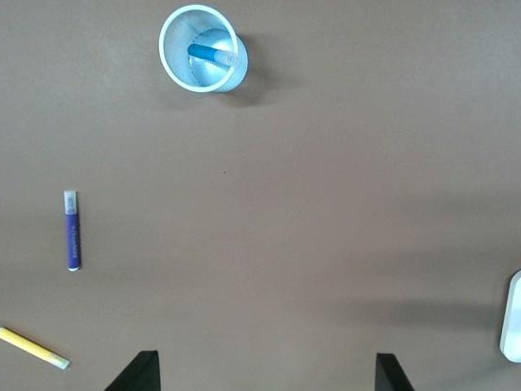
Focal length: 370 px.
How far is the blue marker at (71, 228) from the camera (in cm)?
59.7
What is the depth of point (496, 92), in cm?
50.2
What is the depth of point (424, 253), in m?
0.575
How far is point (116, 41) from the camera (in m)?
0.494
